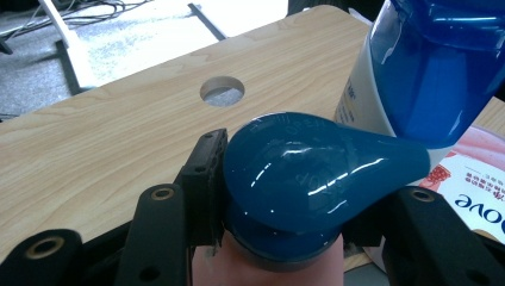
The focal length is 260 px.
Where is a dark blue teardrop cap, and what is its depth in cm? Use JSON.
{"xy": [298, 163], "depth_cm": 6.9}
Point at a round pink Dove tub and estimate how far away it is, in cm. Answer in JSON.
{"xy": [471, 179], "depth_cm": 14.5}
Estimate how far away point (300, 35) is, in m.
0.357
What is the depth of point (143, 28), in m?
1.435
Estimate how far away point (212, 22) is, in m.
1.458
